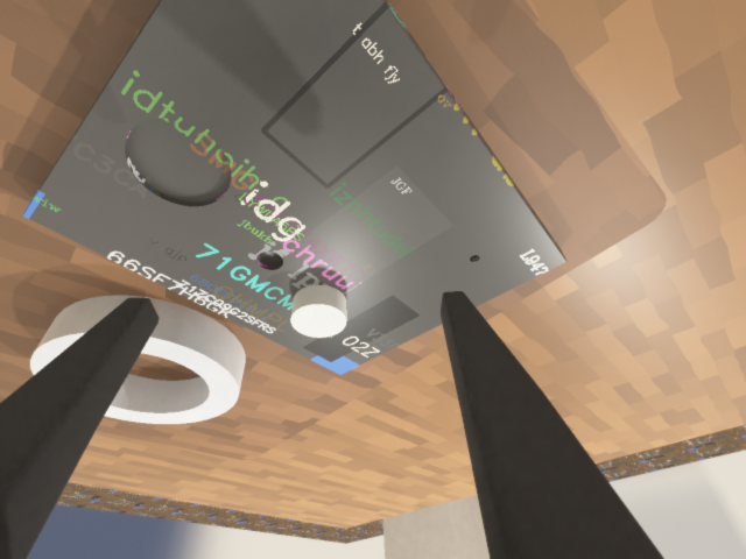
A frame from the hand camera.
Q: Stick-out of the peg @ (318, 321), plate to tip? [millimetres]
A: 12
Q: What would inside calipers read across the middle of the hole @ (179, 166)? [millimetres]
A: 37
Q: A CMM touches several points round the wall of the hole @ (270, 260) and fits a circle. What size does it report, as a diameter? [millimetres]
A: 12
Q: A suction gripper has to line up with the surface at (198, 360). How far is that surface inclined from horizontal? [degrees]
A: 1
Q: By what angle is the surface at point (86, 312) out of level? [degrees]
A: 90
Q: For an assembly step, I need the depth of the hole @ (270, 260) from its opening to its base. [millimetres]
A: 5
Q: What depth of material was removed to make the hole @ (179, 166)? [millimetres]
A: 3
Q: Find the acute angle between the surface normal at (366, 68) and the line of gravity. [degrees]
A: 0
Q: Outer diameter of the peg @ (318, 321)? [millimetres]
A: 28
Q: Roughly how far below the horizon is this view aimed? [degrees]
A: 43
